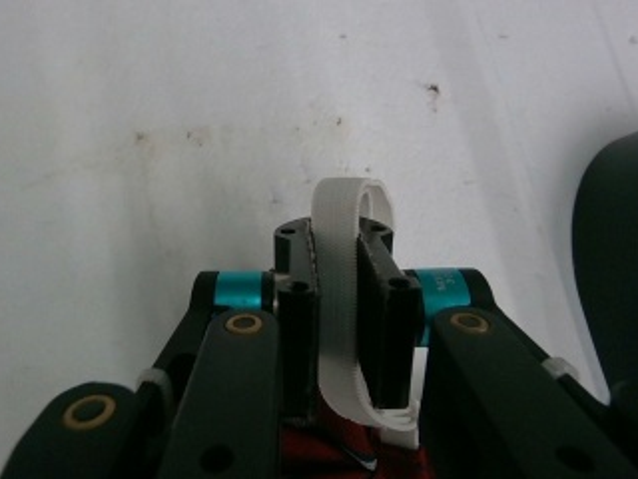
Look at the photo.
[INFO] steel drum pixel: No steel drum in this image
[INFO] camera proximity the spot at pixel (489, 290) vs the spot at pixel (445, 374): The spot at pixel (445, 374)
